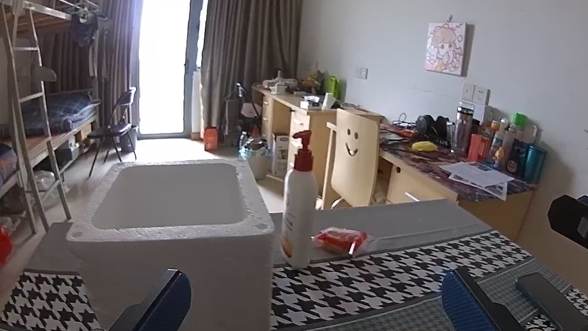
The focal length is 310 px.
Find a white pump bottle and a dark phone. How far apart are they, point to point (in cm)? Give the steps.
White pump bottle: at (299, 205), depth ≈ 40.6 cm
Dark phone: at (553, 306), depth ≈ 34.4 cm
Difference across the image ≈ 43.4 cm
Depth difference = 40.6 − 34.4 = 6.2 cm
Total distance = √(difference across the image² + depth difference²) = √(43.4² + 6.2²) = 43.8 cm
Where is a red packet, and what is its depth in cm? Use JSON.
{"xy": [340, 240], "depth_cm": 48.4}
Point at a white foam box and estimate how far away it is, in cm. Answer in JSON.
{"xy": [175, 244], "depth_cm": 20.1}
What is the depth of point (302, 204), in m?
0.405
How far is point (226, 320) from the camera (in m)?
0.247
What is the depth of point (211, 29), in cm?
315.2
